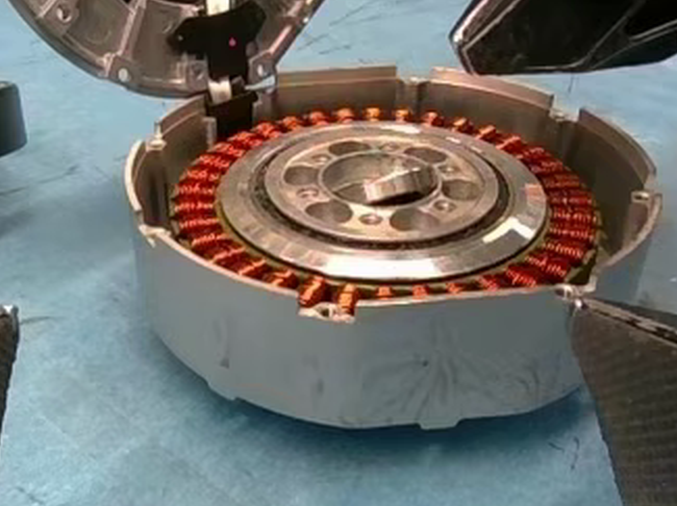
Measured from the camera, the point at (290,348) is 12.5 centimeters away.
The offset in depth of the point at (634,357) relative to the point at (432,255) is -5.0 centimeters.
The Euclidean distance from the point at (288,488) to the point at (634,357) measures 6.2 centimeters.
